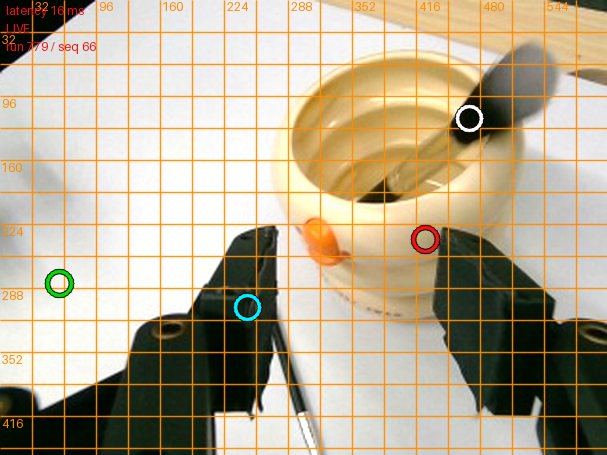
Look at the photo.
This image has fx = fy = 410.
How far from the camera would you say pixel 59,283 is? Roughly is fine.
31 centimetres
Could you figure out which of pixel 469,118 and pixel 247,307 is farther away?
pixel 469,118
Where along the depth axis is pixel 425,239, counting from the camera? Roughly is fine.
15 centimetres
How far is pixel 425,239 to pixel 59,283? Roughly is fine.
28 centimetres
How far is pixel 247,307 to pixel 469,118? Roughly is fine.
11 centimetres
